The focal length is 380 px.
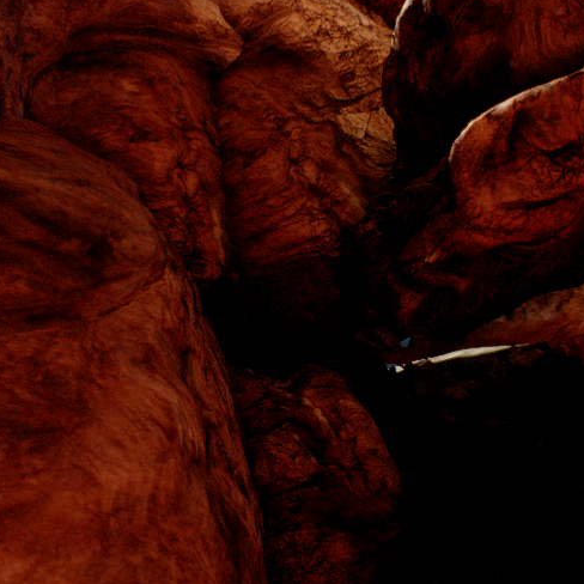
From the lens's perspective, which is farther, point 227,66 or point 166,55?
point 227,66

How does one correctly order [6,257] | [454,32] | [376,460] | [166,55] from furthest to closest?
[166,55], [376,460], [454,32], [6,257]

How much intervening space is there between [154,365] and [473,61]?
12.1m

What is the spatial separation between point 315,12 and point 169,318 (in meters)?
17.2

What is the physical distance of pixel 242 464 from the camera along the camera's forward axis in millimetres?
11305

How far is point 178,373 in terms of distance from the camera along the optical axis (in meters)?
9.79

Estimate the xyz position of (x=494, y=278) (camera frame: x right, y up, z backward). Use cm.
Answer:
(605, 41, -1163)

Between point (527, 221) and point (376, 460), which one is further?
point (376, 460)

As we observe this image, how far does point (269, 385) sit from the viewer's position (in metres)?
15.0

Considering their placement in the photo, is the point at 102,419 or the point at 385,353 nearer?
the point at 102,419

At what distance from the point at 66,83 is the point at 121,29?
364cm

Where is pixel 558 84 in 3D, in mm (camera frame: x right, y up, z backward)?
(5652, 4413, -8317)

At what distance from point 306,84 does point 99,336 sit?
1416 cm

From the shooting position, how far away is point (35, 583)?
552cm

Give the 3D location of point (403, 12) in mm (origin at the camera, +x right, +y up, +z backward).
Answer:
(3626, 9097, -12610)

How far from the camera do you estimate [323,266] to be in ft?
54.5

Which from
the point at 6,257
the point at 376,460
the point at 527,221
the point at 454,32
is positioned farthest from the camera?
the point at 376,460

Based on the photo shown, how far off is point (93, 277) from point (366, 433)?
414 inches

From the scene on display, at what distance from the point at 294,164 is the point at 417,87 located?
5.32 metres

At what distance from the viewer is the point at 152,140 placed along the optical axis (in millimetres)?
14417

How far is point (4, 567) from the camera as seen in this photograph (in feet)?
17.8

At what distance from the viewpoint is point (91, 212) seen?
10073mm

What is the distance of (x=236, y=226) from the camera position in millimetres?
16888
